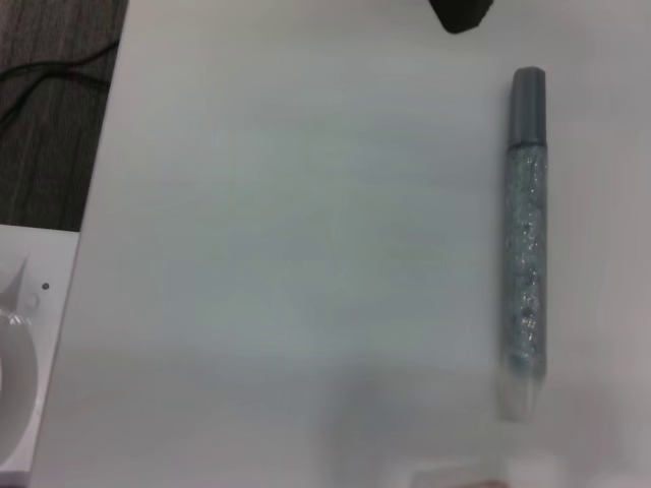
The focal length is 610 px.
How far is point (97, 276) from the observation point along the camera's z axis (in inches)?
8.52

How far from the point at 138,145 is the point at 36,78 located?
1.021 metres

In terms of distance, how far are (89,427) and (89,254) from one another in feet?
0.192

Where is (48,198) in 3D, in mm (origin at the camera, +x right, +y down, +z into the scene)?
(-478, -79, 1047)

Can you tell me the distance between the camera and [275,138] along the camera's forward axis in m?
0.235

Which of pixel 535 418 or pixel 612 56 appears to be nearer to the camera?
pixel 535 418

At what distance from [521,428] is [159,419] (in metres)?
0.121

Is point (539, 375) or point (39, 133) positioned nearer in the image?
point (539, 375)

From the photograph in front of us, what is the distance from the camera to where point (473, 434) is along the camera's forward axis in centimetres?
20.9

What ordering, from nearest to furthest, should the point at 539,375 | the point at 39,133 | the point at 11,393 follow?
the point at 539,375
the point at 11,393
the point at 39,133

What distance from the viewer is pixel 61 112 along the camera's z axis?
1.093 metres

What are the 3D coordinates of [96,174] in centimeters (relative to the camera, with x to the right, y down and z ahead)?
(-8.6, -2.6, 22.7)

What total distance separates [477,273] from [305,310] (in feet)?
0.210

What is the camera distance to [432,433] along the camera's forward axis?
0.208 metres

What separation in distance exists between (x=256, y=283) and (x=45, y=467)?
89mm

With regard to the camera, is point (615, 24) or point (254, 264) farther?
point (615, 24)

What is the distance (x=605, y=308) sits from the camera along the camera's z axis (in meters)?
0.224

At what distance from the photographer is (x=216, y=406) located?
0.207 metres

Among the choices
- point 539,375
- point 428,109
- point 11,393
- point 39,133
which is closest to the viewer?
point 539,375

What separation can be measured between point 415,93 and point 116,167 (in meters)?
0.117

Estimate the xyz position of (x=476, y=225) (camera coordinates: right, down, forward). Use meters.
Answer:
(0.054, -0.008, 0.229)

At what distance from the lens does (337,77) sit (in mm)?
243

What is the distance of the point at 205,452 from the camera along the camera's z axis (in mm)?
203
